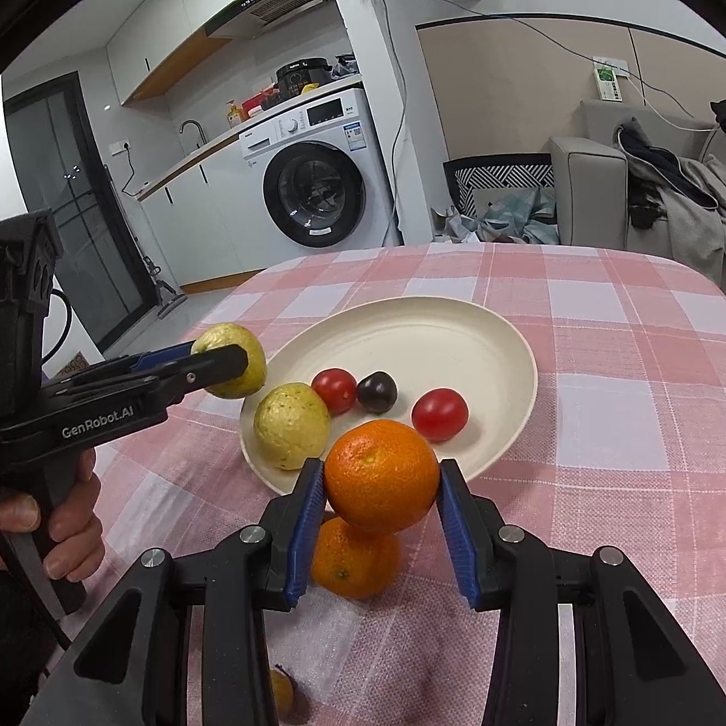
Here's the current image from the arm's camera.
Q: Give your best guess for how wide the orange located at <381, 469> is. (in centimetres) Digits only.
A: 3.8
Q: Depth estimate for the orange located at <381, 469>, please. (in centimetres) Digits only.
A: 10.5
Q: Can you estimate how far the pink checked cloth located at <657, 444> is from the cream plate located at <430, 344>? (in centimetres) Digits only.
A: 18.0
